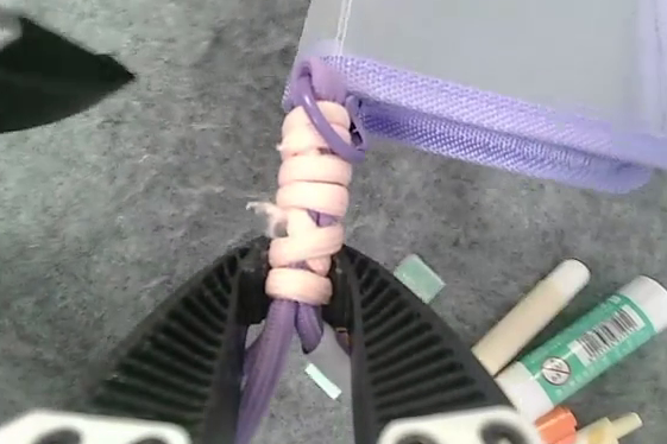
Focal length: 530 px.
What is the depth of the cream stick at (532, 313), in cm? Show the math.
Actual size: about 1.3 cm
Opposite edges: (520, 301), (545, 326)
Apparent size = sqrt((545 - 520)^2 + (326 - 301)^2) = 35 px
Distance = focal length * actual size / apparent size = 530 * 1.3 / 35 = 19.7 cm
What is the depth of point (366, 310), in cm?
10.2
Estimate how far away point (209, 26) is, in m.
0.221
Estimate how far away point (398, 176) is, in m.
0.218
